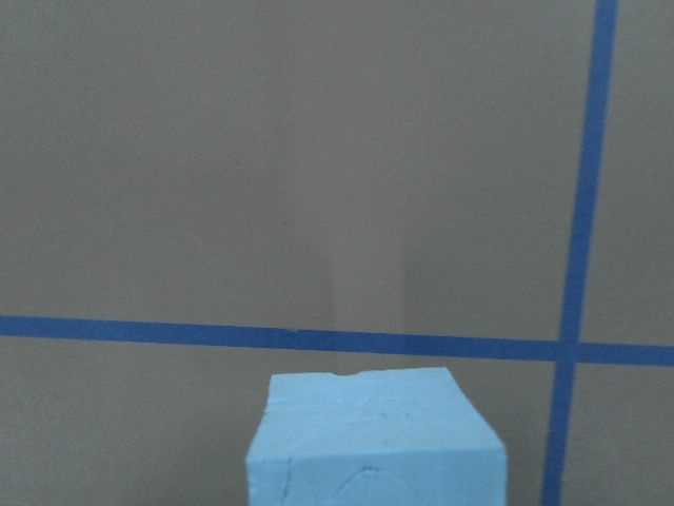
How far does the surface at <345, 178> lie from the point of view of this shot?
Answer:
228 mm
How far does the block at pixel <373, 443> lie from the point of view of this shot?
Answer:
126 mm
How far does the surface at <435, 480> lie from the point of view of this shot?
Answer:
121 mm
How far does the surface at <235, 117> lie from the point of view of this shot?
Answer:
226 mm
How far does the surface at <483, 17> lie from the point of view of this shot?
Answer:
222 mm
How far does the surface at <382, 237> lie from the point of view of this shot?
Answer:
231 mm
